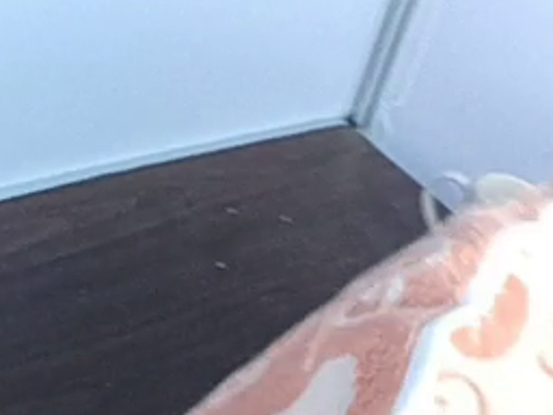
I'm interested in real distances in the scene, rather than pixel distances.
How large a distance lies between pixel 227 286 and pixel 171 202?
0.411 feet

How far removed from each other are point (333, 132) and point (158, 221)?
324 mm

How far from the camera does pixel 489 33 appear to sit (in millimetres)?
862

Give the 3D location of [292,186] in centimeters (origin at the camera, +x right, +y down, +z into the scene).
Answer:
(1.8, -2.3, 81.9)

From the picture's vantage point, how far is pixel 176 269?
0.659 m

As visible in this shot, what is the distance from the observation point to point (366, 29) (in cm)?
93.2

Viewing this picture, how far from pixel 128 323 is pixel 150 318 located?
0.064 ft

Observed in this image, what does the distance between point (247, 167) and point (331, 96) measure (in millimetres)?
210

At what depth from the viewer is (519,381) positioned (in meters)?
0.325

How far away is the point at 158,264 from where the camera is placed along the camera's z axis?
660mm

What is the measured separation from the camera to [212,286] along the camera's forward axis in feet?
2.154

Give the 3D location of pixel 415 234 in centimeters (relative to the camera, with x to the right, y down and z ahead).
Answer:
(15.7, 2.9, 80.9)

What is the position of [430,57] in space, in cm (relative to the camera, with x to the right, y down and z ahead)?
(20.6, -20.0, 94.1)

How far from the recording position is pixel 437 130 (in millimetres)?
962

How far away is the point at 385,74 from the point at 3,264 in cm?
59.3

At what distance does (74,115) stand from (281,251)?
9.79 inches

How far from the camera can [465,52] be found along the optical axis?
89.9 cm

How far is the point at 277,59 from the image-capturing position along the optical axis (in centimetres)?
85.8
